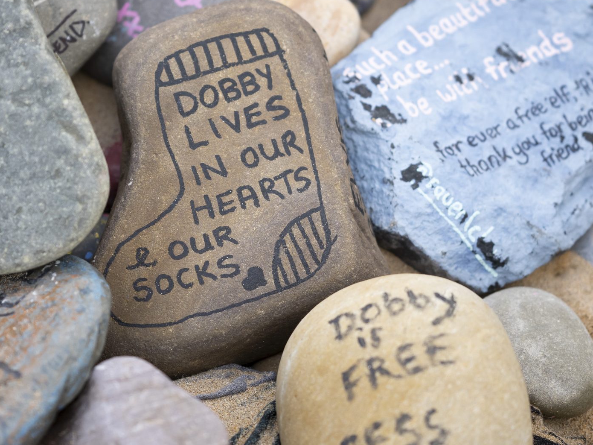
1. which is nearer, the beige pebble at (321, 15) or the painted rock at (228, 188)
painted rock
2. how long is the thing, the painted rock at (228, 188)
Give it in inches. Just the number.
5.0
